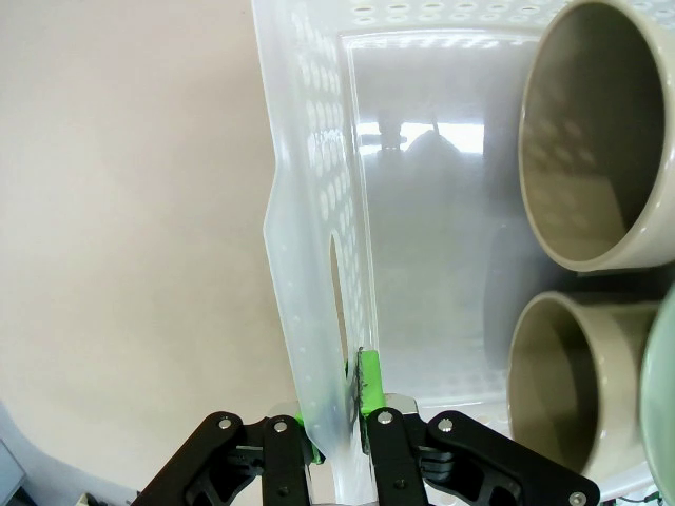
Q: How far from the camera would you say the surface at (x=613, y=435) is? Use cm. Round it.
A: Somewhere near 9 centimeters.
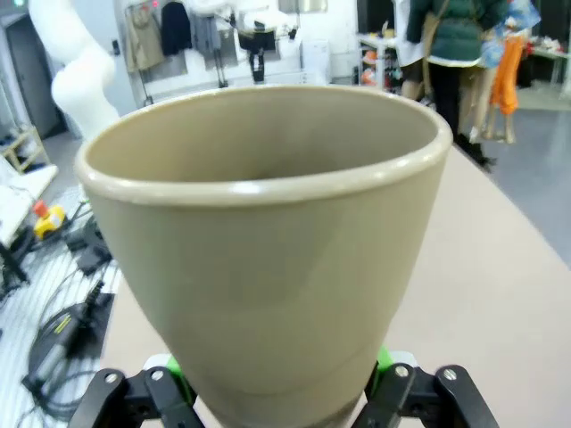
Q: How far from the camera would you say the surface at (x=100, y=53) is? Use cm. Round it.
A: Somewhere near 62 centimeters.
